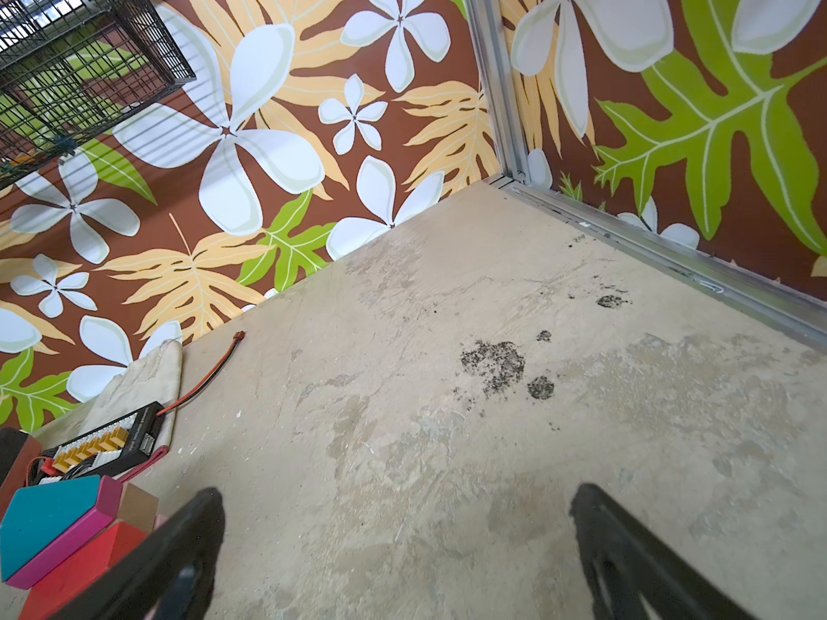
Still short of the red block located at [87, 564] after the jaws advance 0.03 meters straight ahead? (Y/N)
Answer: Y
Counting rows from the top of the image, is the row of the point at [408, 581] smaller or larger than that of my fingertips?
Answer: larger
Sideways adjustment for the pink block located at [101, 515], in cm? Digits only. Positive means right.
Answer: -18.6
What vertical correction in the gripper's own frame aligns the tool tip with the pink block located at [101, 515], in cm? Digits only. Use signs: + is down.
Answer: 12.3
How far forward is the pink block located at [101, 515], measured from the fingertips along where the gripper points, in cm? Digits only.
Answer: 8.3
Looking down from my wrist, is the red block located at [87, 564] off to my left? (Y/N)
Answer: Y
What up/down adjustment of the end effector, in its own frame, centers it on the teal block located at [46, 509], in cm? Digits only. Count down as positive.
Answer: 11.3
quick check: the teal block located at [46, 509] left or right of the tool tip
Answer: left
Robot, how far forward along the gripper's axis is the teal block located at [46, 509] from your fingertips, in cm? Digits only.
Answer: 8.0
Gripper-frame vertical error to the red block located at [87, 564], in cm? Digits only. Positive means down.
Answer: 13.7
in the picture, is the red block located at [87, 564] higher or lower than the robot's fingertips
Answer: lower
